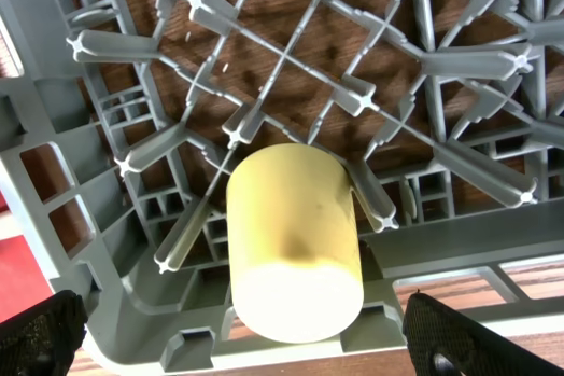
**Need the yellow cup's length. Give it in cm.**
9 cm.

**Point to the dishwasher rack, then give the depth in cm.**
(10, 108), 17 cm

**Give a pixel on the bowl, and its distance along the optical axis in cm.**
No bowl visible.

